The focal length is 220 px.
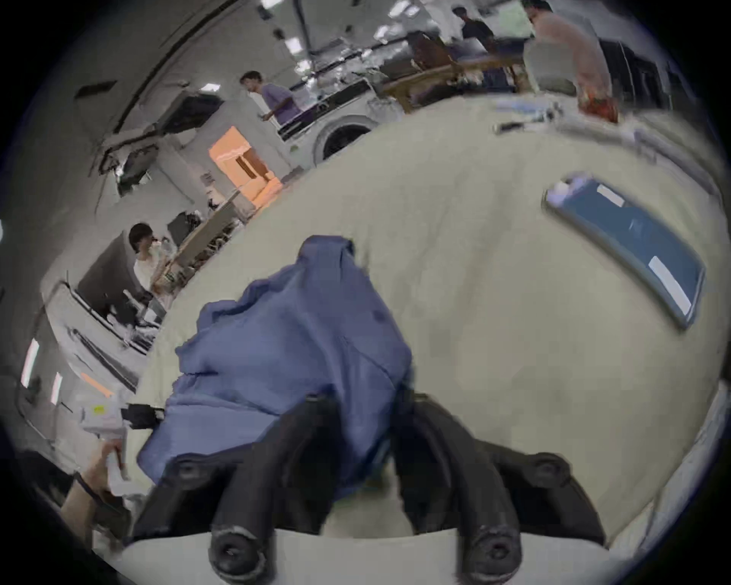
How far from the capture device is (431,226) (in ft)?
0.578

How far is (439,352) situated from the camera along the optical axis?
0.110m

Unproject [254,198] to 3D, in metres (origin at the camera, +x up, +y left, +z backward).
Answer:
(2.750, 3.226, -5.389)

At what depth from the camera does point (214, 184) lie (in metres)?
4.543

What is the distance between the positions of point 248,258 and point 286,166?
597.8cm

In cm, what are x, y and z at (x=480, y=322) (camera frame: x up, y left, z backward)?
(-1.6, -6.3, -10.7)

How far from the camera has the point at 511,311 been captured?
10.0 cm

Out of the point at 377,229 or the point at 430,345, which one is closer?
the point at 430,345

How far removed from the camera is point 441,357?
0.108 m

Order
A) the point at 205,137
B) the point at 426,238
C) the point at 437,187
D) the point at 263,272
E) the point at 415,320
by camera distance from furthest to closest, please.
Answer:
the point at 205,137 → the point at 263,272 → the point at 437,187 → the point at 426,238 → the point at 415,320

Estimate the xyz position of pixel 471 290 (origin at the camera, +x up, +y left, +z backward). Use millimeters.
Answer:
(2, -65, -122)

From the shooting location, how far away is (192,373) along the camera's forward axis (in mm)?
154

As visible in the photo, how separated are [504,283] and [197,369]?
0.251 metres

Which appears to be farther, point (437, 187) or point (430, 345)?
point (437, 187)

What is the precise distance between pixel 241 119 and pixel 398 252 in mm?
6496

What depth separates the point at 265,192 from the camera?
5.398 metres

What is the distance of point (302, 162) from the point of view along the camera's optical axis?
1067 millimetres

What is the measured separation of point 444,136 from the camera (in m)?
0.308

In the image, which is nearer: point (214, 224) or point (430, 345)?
point (430, 345)

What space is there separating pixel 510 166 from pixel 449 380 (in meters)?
0.224

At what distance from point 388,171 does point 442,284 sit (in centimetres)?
25.3

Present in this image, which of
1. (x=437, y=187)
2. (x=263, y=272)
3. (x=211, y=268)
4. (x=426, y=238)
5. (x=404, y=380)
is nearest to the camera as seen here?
(x=404, y=380)

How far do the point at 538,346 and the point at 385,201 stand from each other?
0.223 metres
